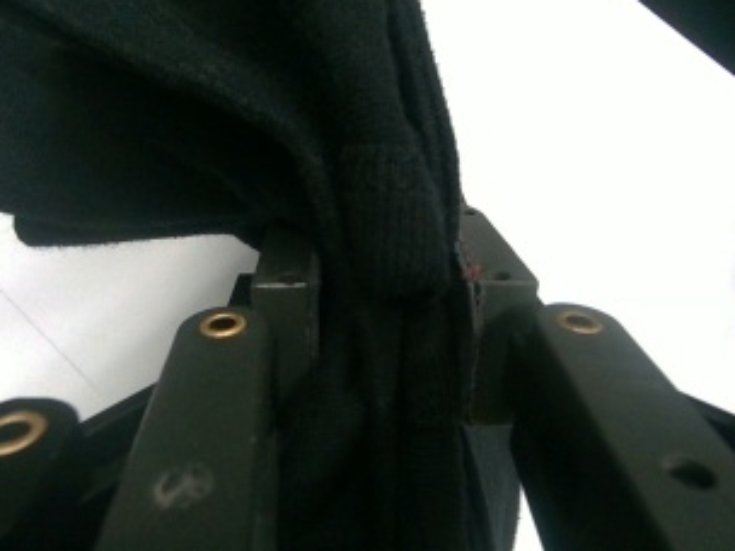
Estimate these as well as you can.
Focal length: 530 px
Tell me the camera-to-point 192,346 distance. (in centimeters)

Depth: 7.1 cm.

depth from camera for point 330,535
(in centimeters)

Its depth is about 8.6 cm.

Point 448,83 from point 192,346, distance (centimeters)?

Straight line: 25.1 cm.

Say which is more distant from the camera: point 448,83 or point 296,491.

point 448,83

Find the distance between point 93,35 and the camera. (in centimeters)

That's 8.1 cm.

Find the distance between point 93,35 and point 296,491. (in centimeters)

They're about 8.0 cm apart.

